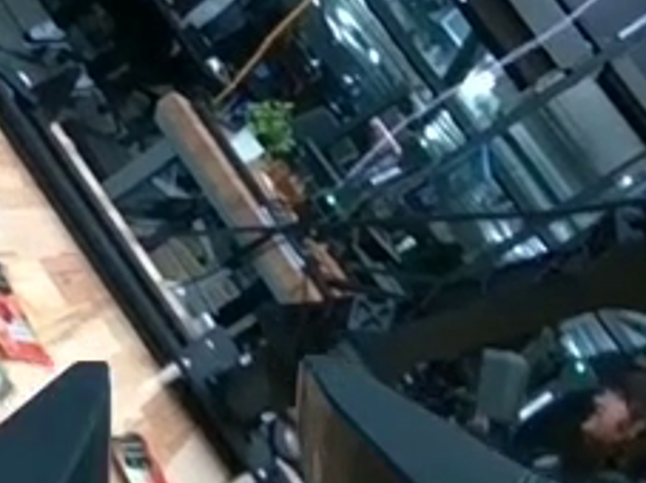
What is the distance between the camera and the spot at (314, 322) in meters?

0.759 m or so.

If I'm looking through this camera, how far away is the spot at (542, 308) in meters?

0.686 m or so.

How far does the spot at (488, 316) lie from the point of view of this shot in meters?

That's 0.700 m.

In the actual world, the spot at (129, 345) is how far from the spot at (314, 322) in meters?

The distance is about 0.150 m.

Please tell me whether the spot at (371, 362) or the spot at (562, 143) is farther from the camera.

My answer is the spot at (562, 143).

If you measured straight from the spot at (371, 362) to the spot at (488, 316) with a ruler, what would you get in meters?

Roughly 0.094 m in a straight line.

Find the depth of the spot at (419, 441). Report lengths in meters.

Maybe 0.085 m.

What's the distance from my viewpoint to the spot at (129, 345) in meters?

Around 0.720 m.

